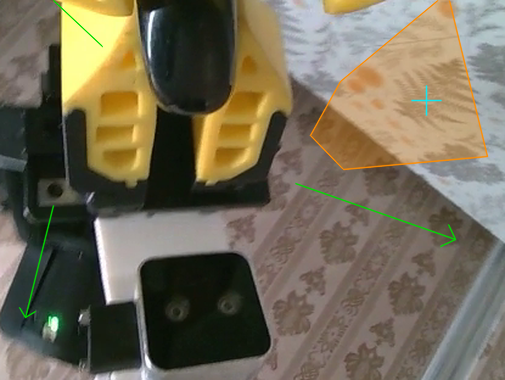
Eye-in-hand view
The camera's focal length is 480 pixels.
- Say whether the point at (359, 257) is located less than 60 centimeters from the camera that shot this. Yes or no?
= no
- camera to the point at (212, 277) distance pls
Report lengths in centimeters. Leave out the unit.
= 17.1
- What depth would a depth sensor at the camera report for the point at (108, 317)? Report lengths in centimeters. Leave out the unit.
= 16.6
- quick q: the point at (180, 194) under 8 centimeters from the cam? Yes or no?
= no
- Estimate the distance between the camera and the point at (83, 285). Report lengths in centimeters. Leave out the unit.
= 22.9
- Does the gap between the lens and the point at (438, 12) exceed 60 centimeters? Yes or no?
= no
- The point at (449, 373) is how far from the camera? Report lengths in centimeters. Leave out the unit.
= 76.7
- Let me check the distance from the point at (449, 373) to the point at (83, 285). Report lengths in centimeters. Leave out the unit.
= 70.8
